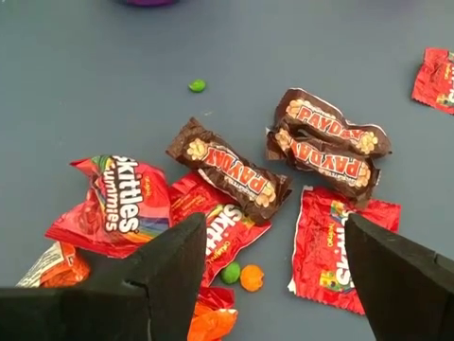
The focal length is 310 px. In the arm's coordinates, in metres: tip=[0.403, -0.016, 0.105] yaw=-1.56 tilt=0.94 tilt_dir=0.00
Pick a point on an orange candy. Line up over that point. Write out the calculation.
Orange candy: pixel (251, 278)
Spot straight below the gripper: (263, 291)
Offset right in the picture ≈ -0.008 m
Offset up in the picture ≈ 0.007 m
Picture right, in the arm's axes = (cos(yaw), sin(yaw)) = (cos(-1.56), sin(-1.56)) = (0.011, -1.000)
Picture up, in the arm's axes = (-sin(yaw), cos(yaw)) = (1.000, 0.011)
Move = offset right × picture right + offset up × picture up = -0.008 × (0.011, -1.000) + 0.007 × (1.000, 0.011) = (0.007, 0.008) m
Goal = tip + move = (0.403, -0.016) + (0.007, 0.008) = (0.410, -0.008) m
Distance to move = √(0.007² + 0.008²) = 0.011 m
Lined up already (within 0.02 m)? 0.011 < 0.02, so yes
